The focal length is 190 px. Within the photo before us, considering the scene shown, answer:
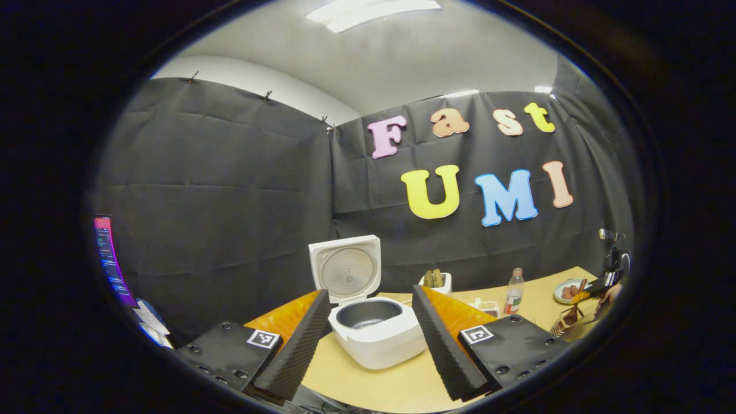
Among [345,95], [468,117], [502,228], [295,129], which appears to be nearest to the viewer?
[502,228]

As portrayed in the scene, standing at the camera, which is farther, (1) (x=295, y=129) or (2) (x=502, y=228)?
(1) (x=295, y=129)

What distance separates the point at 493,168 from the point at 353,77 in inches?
97.77

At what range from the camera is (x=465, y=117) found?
93.1 centimetres

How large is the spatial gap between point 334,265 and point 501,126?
4.094ft

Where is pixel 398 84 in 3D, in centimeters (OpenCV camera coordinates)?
(45.6, -214.3, 215.5)

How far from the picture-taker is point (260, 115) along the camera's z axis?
866mm

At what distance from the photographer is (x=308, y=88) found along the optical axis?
6.796 ft

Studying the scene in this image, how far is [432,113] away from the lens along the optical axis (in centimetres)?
105.5

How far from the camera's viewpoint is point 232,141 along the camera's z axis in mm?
696

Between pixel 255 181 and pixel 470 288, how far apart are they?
1350mm

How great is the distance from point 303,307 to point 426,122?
1.29 m

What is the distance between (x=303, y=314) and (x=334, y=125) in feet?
6.02

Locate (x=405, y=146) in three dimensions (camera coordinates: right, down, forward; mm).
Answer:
(238, -459, 1123)

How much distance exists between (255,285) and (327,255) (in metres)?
0.52

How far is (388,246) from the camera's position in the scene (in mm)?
1070

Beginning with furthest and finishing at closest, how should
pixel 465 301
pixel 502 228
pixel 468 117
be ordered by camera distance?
pixel 468 117 → pixel 502 228 → pixel 465 301

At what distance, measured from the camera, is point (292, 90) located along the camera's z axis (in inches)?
71.45

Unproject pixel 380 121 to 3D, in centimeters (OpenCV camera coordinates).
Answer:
(9.3, -75.5, 125.7)

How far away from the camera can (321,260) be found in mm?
544

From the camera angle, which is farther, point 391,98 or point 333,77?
point 391,98

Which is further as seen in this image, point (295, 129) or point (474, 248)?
point (295, 129)

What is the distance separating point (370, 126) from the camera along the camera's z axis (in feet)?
4.25
